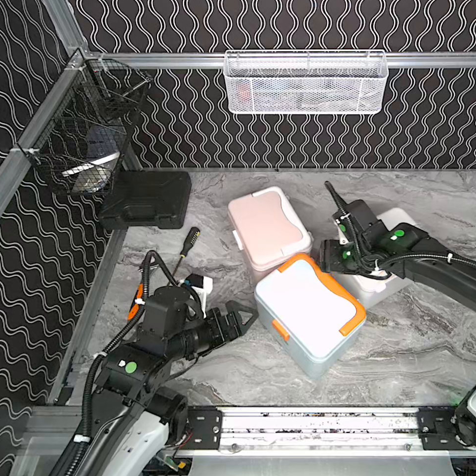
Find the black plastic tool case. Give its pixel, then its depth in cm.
(163, 197), 109.3 cm
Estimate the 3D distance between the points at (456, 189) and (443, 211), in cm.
10.9
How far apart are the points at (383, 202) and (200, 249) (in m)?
0.569
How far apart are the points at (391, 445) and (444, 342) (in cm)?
26.2
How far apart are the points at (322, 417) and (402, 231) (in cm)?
45.8
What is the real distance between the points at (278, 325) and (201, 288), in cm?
17.8
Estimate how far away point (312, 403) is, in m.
0.799
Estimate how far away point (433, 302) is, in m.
0.943
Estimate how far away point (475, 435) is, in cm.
66.1
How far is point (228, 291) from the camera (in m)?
0.959
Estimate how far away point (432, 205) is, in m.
1.140
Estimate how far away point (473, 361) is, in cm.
85.0
